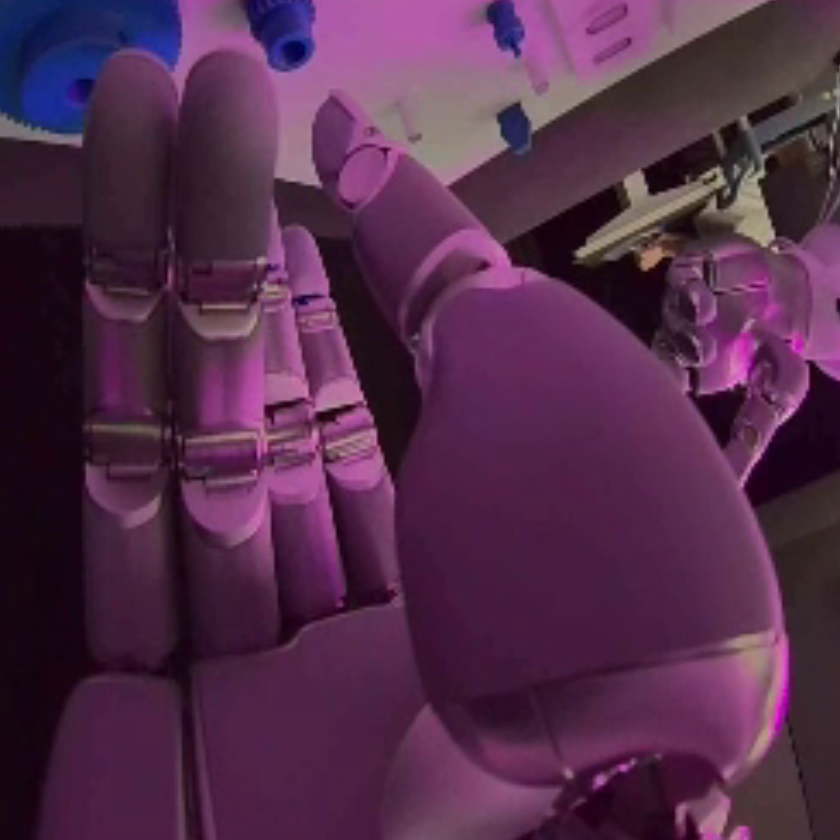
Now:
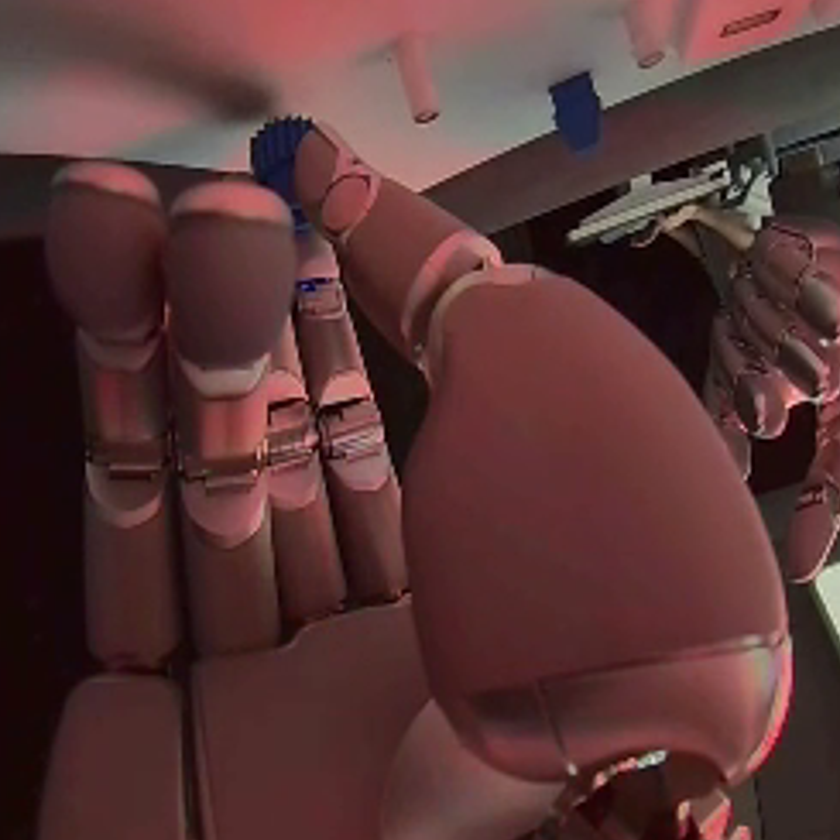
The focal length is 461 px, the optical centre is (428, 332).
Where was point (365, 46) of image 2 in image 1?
[379, 108]
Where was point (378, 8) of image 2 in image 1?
[385, 89]
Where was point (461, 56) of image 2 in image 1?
[432, 106]
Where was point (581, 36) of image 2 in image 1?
[503, 83]
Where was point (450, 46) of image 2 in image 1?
[425, 102]
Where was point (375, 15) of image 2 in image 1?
[383, 92]
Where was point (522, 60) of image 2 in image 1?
[470, 103]
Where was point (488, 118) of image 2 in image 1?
[459, 142]
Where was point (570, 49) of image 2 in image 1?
[499, 92]
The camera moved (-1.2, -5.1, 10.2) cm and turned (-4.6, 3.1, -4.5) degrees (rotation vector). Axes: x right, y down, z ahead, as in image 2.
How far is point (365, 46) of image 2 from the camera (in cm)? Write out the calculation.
In image 1: (379, 108)
Lens distortion: too large to triangulate
Estimated depth ≈ 10.9 cm
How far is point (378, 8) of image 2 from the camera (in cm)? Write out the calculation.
In image 1: (385, 89)
Lens distortion: too large to triangulate
Estimated depth ≈ 9.6 cm
